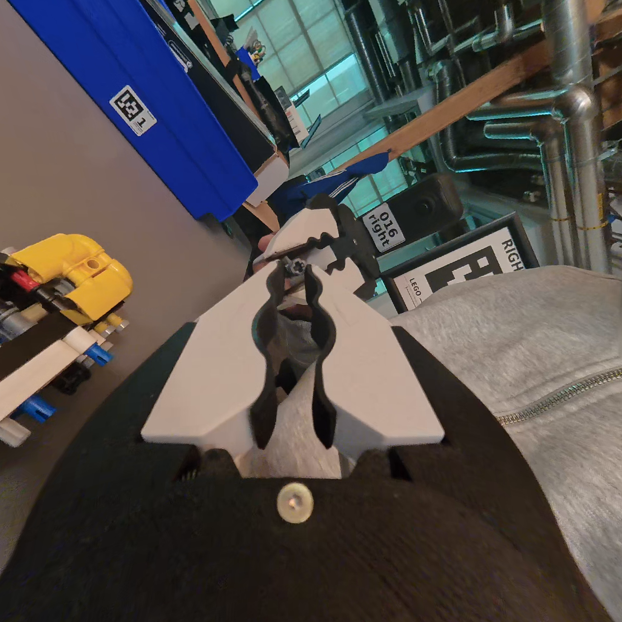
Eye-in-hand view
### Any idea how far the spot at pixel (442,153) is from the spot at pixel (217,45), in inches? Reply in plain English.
The distance separating the spot at pixel (442,153) and the spot at pixel (217,45) is roughly 136.8 in.

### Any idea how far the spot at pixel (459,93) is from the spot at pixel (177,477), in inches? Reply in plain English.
The distance separating the spot at pixel (459,93) and the spot at pixel (177,477) is roughly 127.5 in.

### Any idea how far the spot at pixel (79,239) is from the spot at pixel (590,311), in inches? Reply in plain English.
The distance separating the spot at pixel (79,239) and the spot at pixel (590,311) is roughly 14.8 in.

